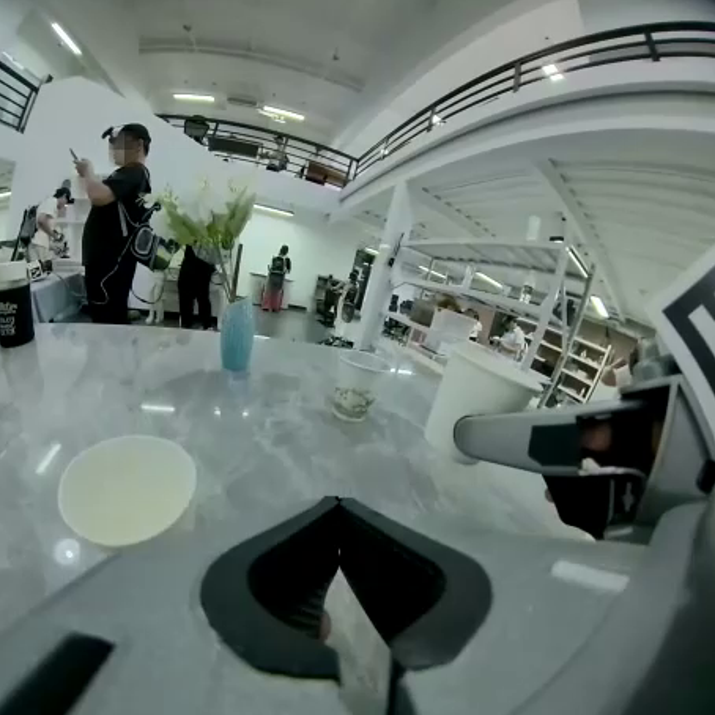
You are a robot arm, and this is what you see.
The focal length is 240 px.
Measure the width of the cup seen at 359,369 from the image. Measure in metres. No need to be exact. 0.05m
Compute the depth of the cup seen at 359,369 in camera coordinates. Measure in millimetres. 299mm
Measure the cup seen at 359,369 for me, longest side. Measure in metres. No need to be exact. 0.09m
